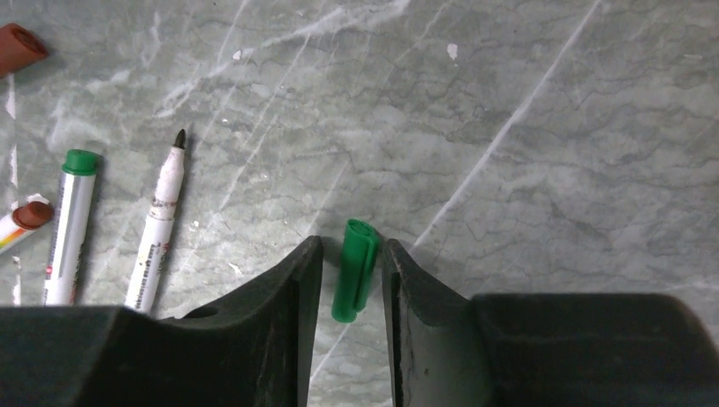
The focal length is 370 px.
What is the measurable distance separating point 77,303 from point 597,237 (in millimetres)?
227

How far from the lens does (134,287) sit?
15.2 centimetres

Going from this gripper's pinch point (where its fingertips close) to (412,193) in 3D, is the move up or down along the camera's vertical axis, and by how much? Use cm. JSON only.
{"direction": "up", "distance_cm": 2.2}

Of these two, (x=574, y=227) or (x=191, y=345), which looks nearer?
(x=191, y=345)

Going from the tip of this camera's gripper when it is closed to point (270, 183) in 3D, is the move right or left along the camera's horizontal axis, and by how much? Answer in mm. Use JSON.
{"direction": "left", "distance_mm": 32}

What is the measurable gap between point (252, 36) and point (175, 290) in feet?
0.364

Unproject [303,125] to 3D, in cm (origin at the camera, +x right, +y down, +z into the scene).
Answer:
(-2.4, -2.9, 14.1)

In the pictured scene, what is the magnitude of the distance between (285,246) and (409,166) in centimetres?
6.1

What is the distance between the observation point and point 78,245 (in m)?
0.151

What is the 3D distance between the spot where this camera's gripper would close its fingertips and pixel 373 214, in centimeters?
1.6

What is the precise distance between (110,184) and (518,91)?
165mm

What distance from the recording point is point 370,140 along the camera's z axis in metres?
0.142

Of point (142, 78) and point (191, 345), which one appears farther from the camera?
point (142, 78)

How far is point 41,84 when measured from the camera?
14.0 centimetres

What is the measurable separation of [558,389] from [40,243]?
7.91 inches

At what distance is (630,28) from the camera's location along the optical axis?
0.427 feet

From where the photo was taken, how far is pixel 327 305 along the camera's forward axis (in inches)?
6.33

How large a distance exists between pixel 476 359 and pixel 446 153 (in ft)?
0.349

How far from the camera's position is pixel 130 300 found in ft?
0.504

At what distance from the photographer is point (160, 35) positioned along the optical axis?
0.134 metres

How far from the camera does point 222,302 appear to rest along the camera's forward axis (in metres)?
0.085

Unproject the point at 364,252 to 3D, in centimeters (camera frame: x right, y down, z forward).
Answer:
(-0.1, 2.0, 14.7)

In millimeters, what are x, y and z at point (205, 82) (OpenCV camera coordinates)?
(-61, -45, 138)

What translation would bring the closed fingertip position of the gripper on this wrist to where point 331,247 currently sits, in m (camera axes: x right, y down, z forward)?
(-0.009, 0.000, 0.005)
